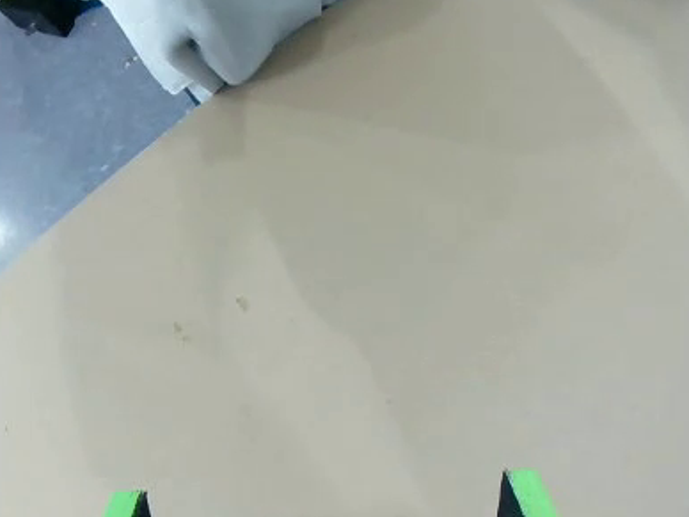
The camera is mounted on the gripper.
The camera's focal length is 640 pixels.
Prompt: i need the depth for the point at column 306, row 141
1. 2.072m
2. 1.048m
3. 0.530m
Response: 3

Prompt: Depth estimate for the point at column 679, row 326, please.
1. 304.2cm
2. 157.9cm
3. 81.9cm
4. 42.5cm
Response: 4

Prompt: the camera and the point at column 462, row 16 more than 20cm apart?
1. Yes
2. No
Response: 1

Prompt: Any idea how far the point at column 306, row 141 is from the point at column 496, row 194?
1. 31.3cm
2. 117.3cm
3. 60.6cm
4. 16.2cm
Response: 4

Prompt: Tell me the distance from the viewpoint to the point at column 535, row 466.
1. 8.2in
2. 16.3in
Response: 2

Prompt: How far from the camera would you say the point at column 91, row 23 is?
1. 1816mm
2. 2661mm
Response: 1

